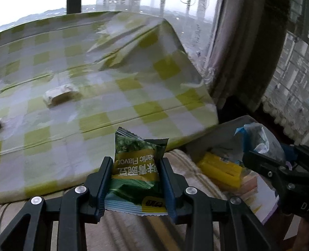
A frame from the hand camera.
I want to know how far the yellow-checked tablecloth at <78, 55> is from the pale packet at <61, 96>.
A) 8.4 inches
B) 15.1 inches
A
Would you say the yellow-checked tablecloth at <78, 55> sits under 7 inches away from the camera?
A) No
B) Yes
A
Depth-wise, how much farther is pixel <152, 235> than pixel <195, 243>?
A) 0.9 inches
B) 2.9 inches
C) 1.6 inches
B
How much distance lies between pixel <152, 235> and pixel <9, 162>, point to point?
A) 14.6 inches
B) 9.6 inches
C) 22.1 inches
B
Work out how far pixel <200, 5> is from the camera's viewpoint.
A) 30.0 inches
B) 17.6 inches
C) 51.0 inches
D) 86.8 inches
A
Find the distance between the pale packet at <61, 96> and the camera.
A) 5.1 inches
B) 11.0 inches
B
